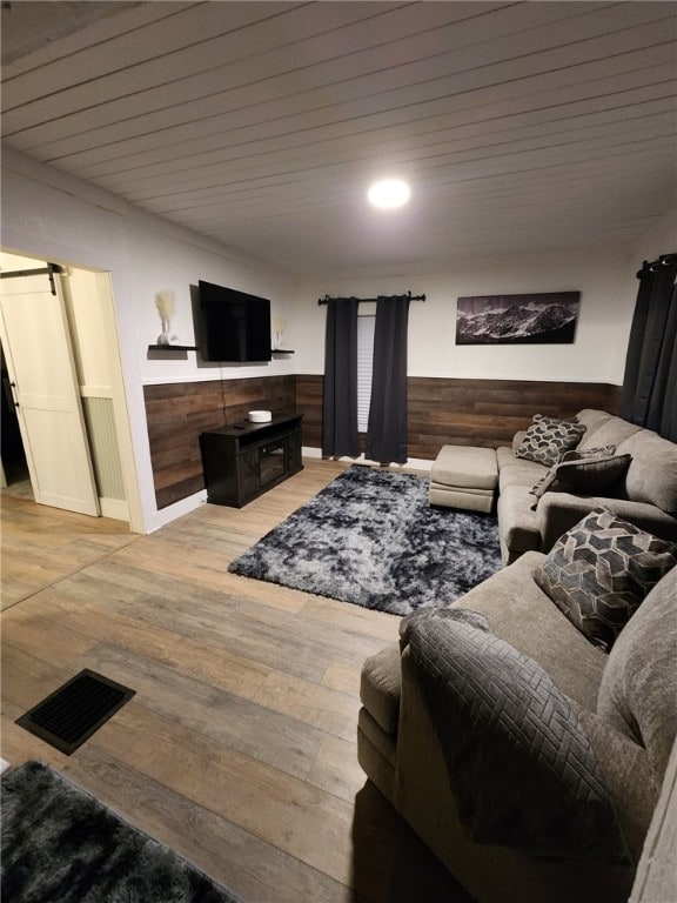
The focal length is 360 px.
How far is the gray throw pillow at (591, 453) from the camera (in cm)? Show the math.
Opposite edges: (562, 456), (616, 450)
Actual span ~ 35.9 cm
Span in pixels = sqrt((616 - 562)**2 + (456 - 450)**2) = 54 px
Distance from the camera = focal length * actual span / span in pixels = 360 * 35.9 / 54 = 239.3 cm
